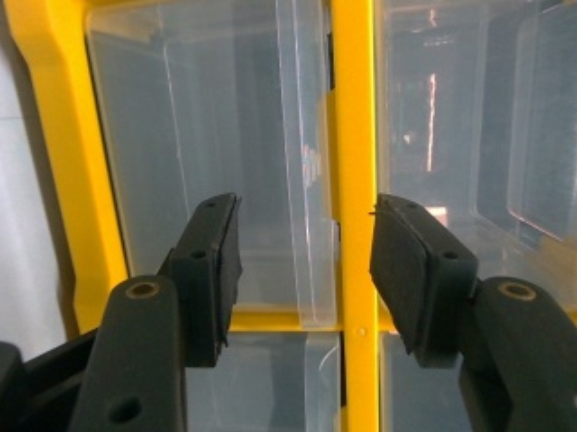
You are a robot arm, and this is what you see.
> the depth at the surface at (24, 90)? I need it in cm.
13.5 cm from the camera.
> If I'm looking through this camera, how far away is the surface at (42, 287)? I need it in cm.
14.1 cm.
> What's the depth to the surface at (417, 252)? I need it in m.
0.080 m.
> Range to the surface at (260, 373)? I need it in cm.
The camera is 15.6 cm from the surface at (260, 373).
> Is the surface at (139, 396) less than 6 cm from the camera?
yes
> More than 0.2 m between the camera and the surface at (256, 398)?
no
